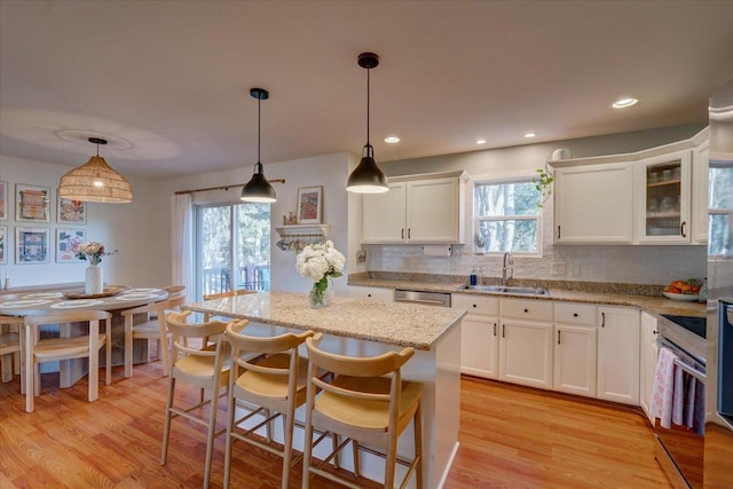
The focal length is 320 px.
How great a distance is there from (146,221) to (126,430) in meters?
4.00

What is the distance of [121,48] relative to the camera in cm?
179

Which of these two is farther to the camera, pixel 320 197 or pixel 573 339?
pixel 320 197

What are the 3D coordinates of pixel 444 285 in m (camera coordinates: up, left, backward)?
(-0.46, -0.87, -3.54)

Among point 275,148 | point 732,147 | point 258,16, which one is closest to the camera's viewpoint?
point 732,147

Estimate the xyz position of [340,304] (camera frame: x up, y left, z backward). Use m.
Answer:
(-0.43, 0.19, -2.33)

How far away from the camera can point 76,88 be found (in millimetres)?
2234

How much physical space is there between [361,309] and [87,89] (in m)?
2.46

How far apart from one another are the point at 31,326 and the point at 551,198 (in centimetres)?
490

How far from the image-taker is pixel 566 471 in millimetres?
1943

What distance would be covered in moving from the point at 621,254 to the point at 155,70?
13.5 ft

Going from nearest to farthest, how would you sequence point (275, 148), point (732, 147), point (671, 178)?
point (732, 147) < point (671, 178) < point (275, 148)

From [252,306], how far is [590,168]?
317 centimetres

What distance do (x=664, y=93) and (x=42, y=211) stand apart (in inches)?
265

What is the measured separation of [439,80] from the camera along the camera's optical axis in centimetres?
213

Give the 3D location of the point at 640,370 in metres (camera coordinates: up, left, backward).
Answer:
(-0.99, -2.17, -2.53)

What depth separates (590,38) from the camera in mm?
1680

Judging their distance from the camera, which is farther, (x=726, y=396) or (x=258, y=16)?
(x=258, y=16)

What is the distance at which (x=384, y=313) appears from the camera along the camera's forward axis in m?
2.06

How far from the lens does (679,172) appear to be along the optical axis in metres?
2.56

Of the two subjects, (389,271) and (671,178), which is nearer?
(671,178)

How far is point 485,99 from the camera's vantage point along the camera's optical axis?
93.9 inches

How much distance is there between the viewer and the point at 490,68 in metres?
1.97
